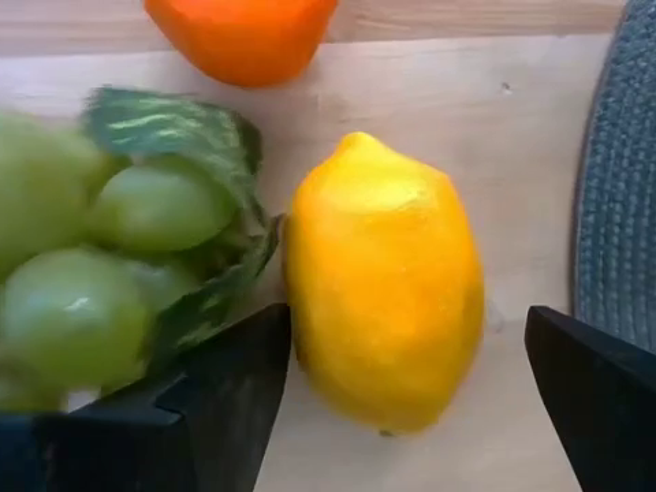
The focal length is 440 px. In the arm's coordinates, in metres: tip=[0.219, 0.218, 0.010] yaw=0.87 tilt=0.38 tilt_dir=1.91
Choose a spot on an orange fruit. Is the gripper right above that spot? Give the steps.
Orange fruit: at (241, 34)
Going straight down, the gripper lands at: (418, 327)
Error right in the picture ≈ -0.041 m
Error up in the picture ≈ 0.064 m
Picture right, in the arm's axes = (cos(yaw), sin(yaw)) = (cos(0.87), sin(0.87)) = (0.645, 0.764)
Picture up, in the arm's axes = (-sin(yaw), cos(yaw)) = (-0.764, 0.645)
Move = error right · picture right + error up · picture up = -0.041 · (0.645, 0.764) + 0.064 · (-0.764, 0.645) = (-0.075, 0.010) m
New position = tip + move = (0.219, 0.218) + (-0.075, 0.010) = (0.144, 0.228) m
Distance to move = √((-0.075)² + 0.010²) = 0.076 m
Lined up (within 0.02 m)? 0.076 ≥ 0.02, so no
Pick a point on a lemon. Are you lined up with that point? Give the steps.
Lemon: at (384, 279)
Going straight down, the gripper lands at: (418, 327)
Error right in the picture ≈ -0.013 m
Error up in the picture ≈ 0.014 m
Picture right, in the arm's axes = (cos(yaw), sin(yaw)) = (cos(0.87), sin(0.87)) = (0.645, 0.764)
Picture up, in the arm's axes = (-sin(yaw), cos(yaw)) = (-0.764, 0.645)
Move = error right · picture right + error up · picture up = -0.013 · (0.645, 0.764) + 0.014 · (-0.764, 0.645) = (-0.019, -0.001) m
New position = tip + move = (0.219, 0.218) + (-0.019, -0.001) = (0.200, 0.217) m
Distance to move = √((-0.019)² + (-0.001)²) = 0.019 m
Lined up (within 0.02 m)? 0.019 < 0.02, so yes
